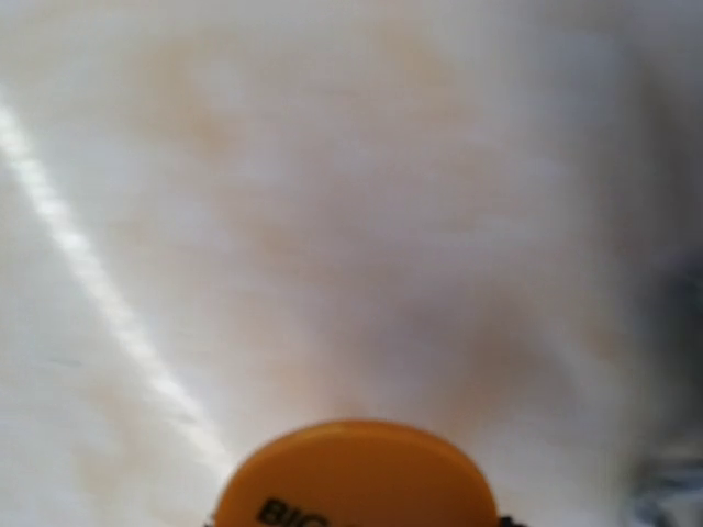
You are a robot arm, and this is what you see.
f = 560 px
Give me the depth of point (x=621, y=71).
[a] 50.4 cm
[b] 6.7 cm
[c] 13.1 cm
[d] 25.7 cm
c
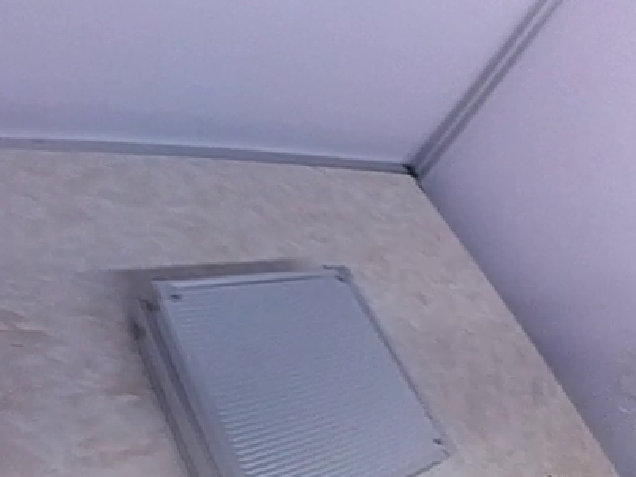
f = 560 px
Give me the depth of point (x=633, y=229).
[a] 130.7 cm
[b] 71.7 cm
b
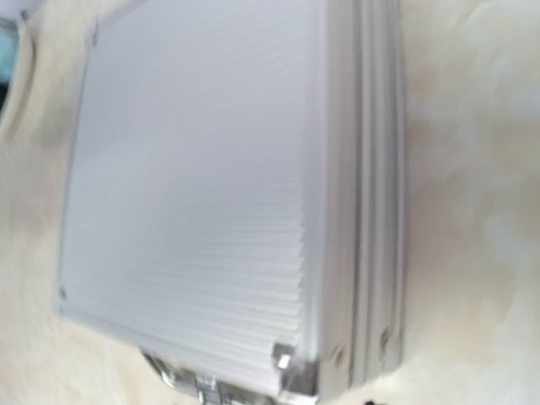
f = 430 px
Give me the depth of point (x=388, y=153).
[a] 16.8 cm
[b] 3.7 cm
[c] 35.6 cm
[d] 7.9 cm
a
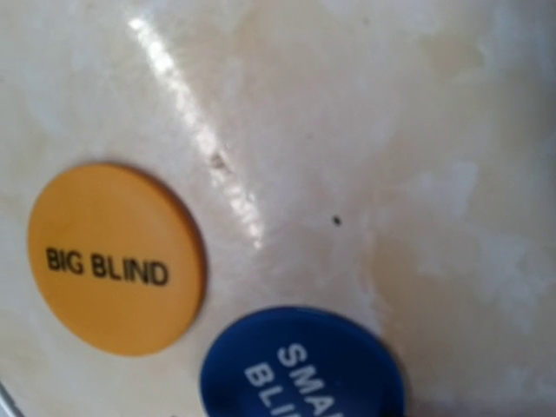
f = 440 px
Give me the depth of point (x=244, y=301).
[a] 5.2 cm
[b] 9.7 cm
b
